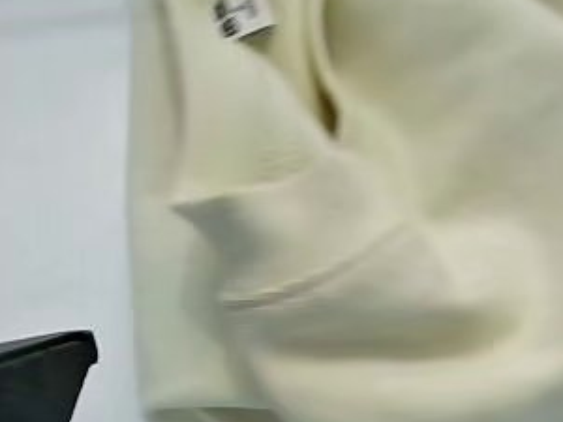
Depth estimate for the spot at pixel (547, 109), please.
12.0 cm
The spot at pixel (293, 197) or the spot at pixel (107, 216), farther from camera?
The spot at pixel (107, 216)
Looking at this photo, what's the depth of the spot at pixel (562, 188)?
11.6 cm
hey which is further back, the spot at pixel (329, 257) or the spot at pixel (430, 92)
The spot at pixel (430, 92)
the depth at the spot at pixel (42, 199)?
16.4 cm
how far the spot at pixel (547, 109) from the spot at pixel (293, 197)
6.4 cm
